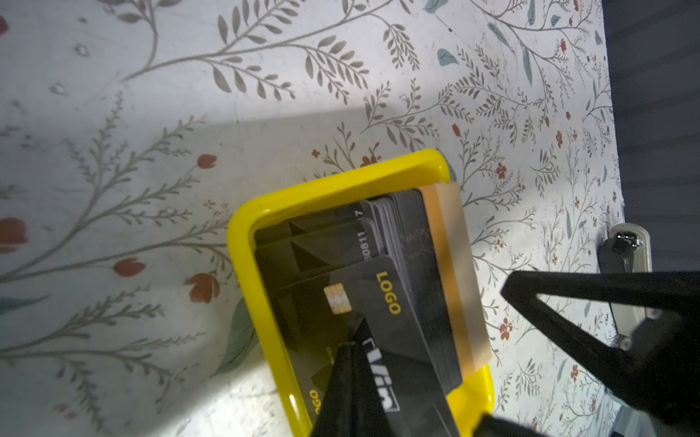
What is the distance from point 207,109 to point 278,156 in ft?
0.10

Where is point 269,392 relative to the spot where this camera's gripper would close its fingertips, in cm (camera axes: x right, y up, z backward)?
(-3.5, -2.1, -1.5)

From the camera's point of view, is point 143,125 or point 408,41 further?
point 408,41

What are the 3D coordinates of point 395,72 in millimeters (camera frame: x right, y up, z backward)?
(28, 84, -151)

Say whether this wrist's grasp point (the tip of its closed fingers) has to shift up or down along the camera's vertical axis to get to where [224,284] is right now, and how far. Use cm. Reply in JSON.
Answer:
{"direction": "up", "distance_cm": 2.6}

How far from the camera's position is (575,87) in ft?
0.98

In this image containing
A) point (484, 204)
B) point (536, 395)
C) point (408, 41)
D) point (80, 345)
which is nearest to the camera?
point (80, 345)

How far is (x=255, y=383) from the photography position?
107 millimetres

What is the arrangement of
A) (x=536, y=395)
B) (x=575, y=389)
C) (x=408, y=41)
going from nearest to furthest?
(x=408, y=41), (x=536, y=395), (x=575, y=389)

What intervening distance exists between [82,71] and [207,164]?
0.143ft

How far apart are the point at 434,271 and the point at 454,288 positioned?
0.01 meters

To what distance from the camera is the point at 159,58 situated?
3.60 inches

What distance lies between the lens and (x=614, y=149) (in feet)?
1.24

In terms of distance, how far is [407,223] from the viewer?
0.309 feet

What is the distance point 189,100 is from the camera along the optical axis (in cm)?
9.6

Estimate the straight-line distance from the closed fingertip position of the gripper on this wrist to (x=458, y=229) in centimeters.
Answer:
6.9

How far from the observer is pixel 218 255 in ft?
0.33

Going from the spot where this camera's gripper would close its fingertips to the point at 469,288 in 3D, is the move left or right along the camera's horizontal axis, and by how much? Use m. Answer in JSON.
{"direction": "right", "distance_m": 0.055}

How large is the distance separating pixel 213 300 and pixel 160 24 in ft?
0.33

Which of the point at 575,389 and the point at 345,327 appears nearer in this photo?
the point at 345,327

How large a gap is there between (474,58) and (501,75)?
0.130ft

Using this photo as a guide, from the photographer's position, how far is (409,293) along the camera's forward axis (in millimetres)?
94

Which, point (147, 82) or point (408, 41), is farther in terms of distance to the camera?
point (408, 41)

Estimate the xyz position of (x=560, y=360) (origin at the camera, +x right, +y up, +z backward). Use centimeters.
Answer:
(22.8, -14.3, -26.5)

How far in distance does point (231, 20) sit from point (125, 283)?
4.15 inches

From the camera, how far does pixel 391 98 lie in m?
0.15

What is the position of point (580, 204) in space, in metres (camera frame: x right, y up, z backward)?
(0.285, 0.016, -0.302)
